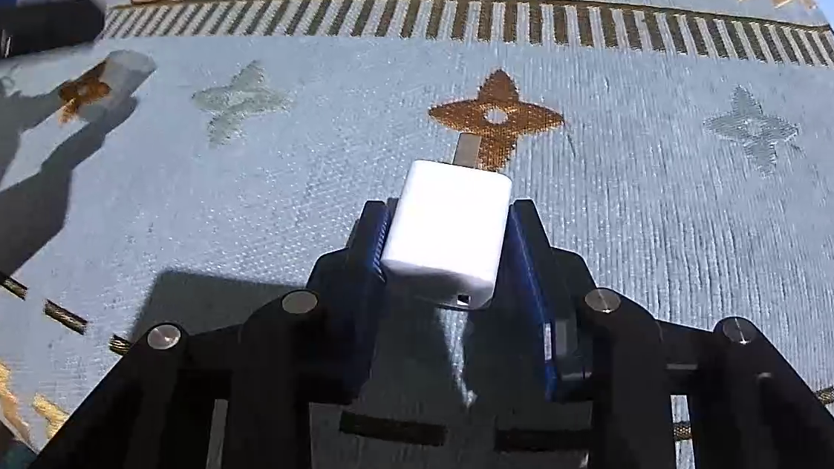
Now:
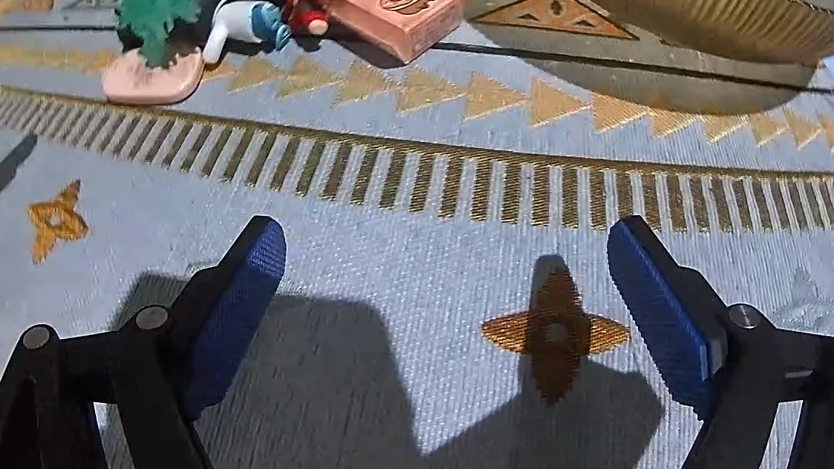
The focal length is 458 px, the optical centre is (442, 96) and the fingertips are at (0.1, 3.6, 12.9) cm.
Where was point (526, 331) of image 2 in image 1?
[468, 114]
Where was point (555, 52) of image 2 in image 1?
out of view
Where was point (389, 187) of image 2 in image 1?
[359, 23]
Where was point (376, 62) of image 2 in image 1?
out of view
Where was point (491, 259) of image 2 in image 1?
[440, 64]
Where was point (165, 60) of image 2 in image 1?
out of view
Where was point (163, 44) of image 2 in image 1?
out of view
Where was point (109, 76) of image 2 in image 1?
out of view
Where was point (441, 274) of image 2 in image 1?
[397, 76]
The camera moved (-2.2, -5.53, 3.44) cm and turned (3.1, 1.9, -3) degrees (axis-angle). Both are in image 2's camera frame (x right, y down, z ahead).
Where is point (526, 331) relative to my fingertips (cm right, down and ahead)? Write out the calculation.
Match in image 1: (468, 114)
Lens distortion: too large to triangulate
Depth ~ 12.2 cm
Right of the camera ~ 2.5 cm
Down from the camera ~ 7.0 cm
From the fingertips = (right, down, depth) - fingertips = (2.5, 7.0, 12.2) - (0.1, 3.6, 12.9) = (2.4, 3.4, -0.7) cm
Between the fingers? no
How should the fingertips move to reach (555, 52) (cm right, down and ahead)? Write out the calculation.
Match in image 1: out of view, so can't triangulate
Depth ~ 21.1 cm
Right of the camera = (x - centre x) * depth / focal length = (555 - 442) * 21.1 / 458 = 5.2 cm
Down from the camera = (y - centre y) * depth / focal length = (52 - 96) * 21.1 / 458 = -2.0 cm
From the fingertips = (right, down, depth) - fingertips = (5.2, -2.0, 21.1) - (0.1, 3.6, 12.9) = (5.1, -5.6, 8.2) cm
Between the fingers? no
